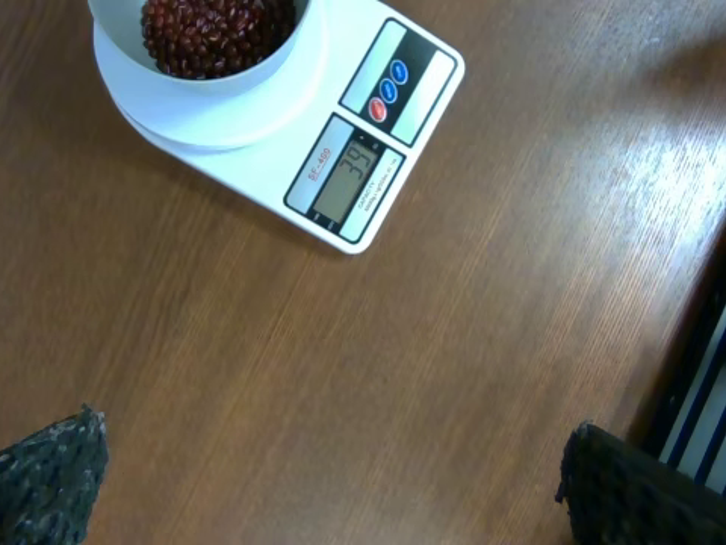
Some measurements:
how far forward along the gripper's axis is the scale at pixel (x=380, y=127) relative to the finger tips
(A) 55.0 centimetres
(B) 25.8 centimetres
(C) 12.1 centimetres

(B) 25.8 centimetres

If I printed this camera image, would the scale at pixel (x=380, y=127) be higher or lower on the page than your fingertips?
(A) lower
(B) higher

(B) higher

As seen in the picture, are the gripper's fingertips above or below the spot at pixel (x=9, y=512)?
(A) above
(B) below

(A) above

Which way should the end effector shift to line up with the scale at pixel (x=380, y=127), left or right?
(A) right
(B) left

(A) right

